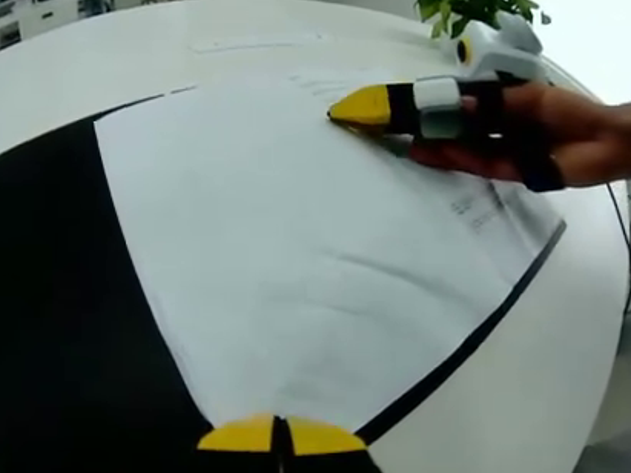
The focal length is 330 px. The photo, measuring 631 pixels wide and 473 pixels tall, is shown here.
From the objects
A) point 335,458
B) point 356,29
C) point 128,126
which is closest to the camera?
point 335,458

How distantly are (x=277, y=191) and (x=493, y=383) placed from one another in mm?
172

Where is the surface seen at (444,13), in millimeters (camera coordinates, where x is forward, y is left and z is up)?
(625, -340, 566)

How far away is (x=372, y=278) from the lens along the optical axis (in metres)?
0.17

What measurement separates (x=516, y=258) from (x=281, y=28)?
0.56 meters

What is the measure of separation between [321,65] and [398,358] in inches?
15.16

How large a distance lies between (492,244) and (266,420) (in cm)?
19.0

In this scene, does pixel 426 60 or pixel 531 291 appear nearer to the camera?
pixel 531 291

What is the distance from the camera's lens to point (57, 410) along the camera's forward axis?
9.0 centimetres

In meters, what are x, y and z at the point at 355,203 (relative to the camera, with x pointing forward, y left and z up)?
(0.202, -0.025, 0.021)

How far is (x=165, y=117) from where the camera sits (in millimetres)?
238

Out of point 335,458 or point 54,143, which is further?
point 54,143

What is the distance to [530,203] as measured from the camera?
0.26 m

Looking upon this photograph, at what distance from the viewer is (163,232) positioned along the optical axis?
0.16 m

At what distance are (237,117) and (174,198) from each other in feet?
0.34

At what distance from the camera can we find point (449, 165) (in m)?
0.24

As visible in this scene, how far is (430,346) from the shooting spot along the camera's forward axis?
0.483ft

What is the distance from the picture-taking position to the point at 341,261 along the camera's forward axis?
17.0cm

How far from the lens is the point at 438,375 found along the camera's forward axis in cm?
14.4

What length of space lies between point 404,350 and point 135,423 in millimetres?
124

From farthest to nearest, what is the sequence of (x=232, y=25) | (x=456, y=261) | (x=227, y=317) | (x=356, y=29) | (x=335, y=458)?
(x=356, y=29) → (x=232, y=25) → (x=456, y=261) → (x=227, y=317) → (x=335, y=458)

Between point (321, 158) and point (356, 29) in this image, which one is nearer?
point (321, 158)

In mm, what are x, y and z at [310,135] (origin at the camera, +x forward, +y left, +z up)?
(246, 2, 79)
